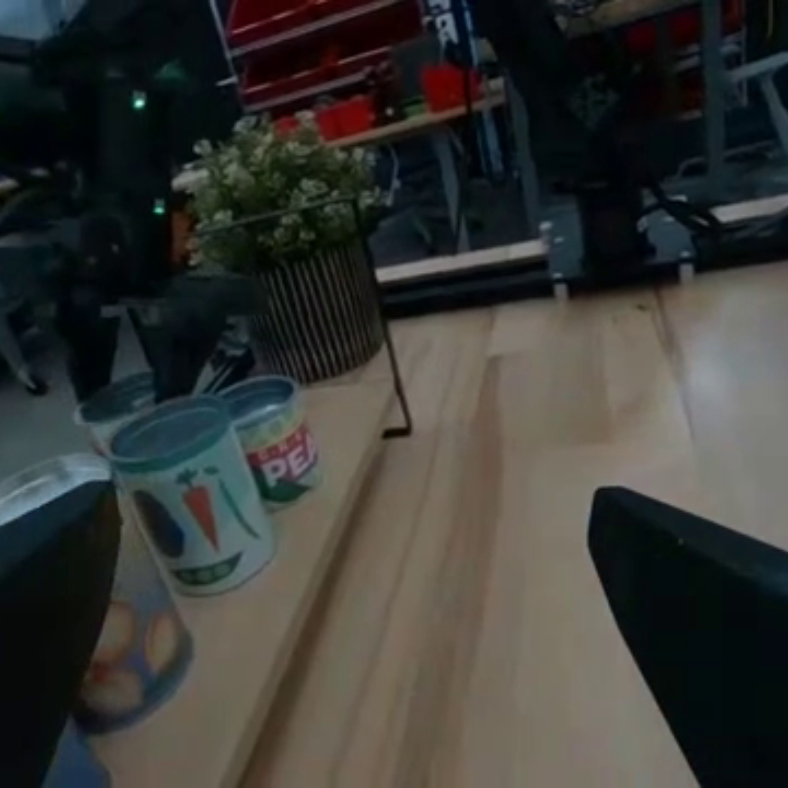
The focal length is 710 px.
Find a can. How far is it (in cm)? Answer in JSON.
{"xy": [178, 452], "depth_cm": 32.3}
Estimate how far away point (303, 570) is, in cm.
35.9
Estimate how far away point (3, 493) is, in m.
0.30
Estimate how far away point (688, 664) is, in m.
0.09
